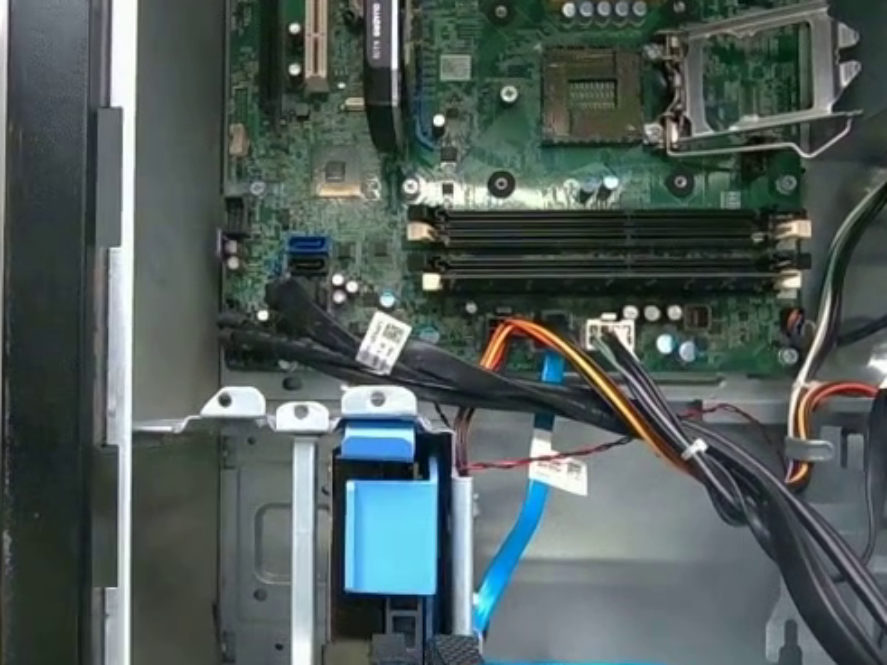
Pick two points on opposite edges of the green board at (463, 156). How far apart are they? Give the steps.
Actual size ≈ 23.9 cm
Edge pixels: (230, 151), (797, 165)
Size in the image = √((797 - 230)² + (165 - 151)²) = 567 px
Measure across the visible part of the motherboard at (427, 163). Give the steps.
Actual size ≈ 24.2 cm
Edge pixels: (226, 163), (799, 163)
Size in the image = 799 - 226 = 573 px
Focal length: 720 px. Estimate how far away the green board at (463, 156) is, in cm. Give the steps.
Distance from the camera = focal length × actual size / size in the image = 720 × 23.9 / 567 = 30.3 cm
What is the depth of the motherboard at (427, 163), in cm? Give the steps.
Distance from the camera = focal length × actual size / size in the image = 720 × 24.2 / 573 = 30.4 cm
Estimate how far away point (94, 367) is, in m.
0.158
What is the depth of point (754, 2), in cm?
29.8
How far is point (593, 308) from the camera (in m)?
0.293
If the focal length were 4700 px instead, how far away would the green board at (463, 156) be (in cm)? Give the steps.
Distance from the camera = focal length × actual size / size in the image = 4700 × 23.9 / 567 = 198.1 cm
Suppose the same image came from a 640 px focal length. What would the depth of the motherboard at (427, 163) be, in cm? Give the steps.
Distance from the camera = focal length × actual size / size in the image = 640 × 24.2 / 573 = 27.0 cm
